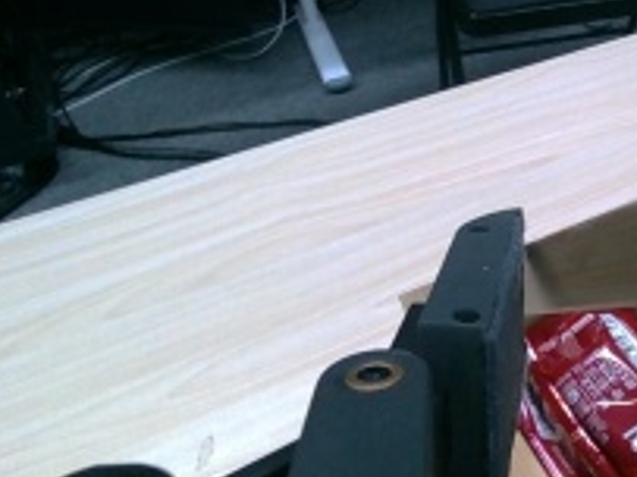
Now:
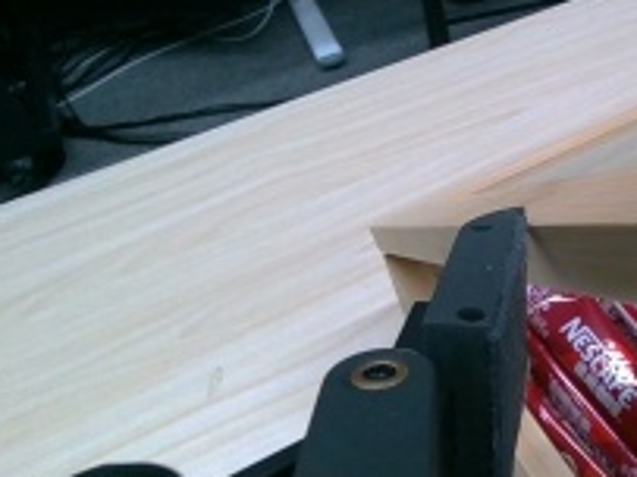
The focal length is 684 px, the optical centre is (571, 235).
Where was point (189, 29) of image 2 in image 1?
[196, 44]
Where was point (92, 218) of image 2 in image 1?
[80, 251]
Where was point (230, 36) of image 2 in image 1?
[237, 53]
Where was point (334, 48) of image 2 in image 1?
[342, 72]
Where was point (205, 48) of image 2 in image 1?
[211, 64]
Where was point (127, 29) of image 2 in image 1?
[132, 41]
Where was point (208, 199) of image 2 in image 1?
[210, 237]
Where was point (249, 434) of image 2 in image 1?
out of view
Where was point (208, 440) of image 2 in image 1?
out of view
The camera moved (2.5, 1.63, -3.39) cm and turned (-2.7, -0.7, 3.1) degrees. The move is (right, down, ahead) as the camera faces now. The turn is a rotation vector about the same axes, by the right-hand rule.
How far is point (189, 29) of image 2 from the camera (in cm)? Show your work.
Same point in image 1: (196, 44)
Lens distortion: small
Without the rotation = (196, 44) rotated by (2.7, 0.7, -3.1) degrees = (191, 31)
Parallax in x = 191 − 189 = 2 px, too small to triangulate
Estimated depth ≈ 194.7 cm
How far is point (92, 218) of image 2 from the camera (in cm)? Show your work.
Same point in image 1: (80, 251)
Lens distortion: small
Without the rotation = (80, 251) rotated by (2.7, 0.7, -3.1) degrees = (94, 245)
Parallax in y = 245 − 218 = 27 px
Pixels from centre = 245 − 235 = 10 px
Depth = (focal length × move down − pixels from centre × move ahead) / parallax = (684 × 1.63 − 10 × (-3.39)) / 27 = (1114.92 − (-33.9)) / 27 = 1148.82 / 27 = 42.5 cm
